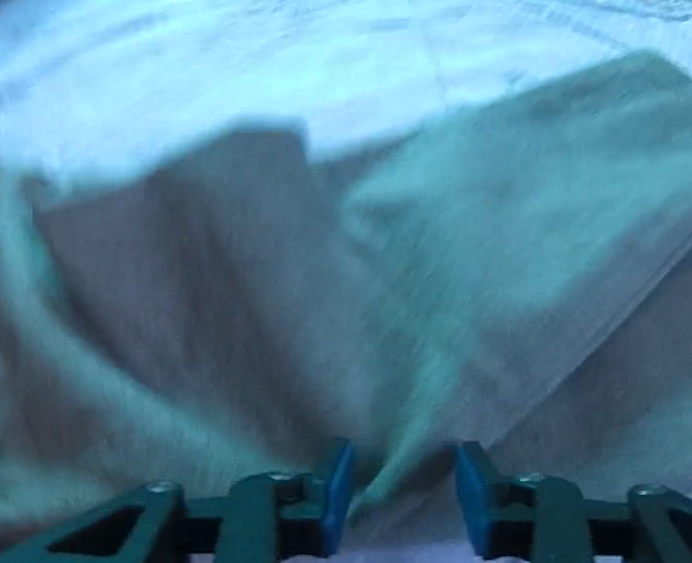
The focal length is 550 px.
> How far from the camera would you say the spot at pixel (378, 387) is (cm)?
roughly 15.7 centimetres
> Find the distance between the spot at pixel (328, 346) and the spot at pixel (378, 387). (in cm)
roughly 2.1 centimetres
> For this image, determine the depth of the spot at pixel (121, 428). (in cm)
roughly 17.1 centimetres
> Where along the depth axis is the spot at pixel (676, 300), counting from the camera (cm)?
roughly 17.4 centimetres
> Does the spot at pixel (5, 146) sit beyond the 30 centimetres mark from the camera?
yes
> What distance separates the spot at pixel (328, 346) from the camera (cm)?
roughly 16.6 centimetres
